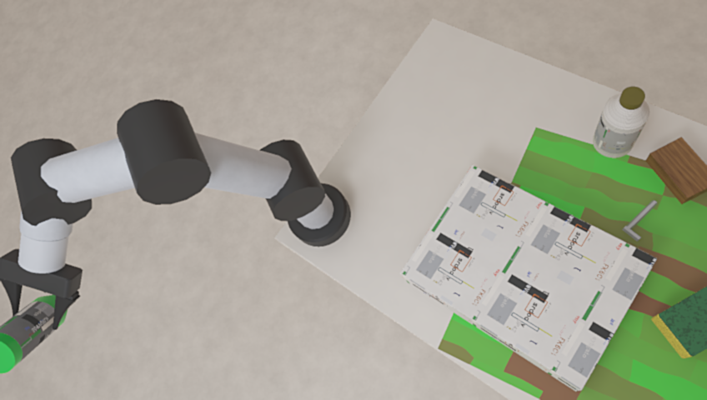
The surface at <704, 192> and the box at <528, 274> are 296 mm apart.
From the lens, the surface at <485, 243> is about 773 mm away.
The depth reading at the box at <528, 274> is 742 mm.
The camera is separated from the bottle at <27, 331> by 723 mm.
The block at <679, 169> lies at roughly 772 mm from the camera.
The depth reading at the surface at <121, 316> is 1645 mm.
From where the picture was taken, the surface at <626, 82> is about 1514 mm away.
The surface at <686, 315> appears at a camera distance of 691 mm.
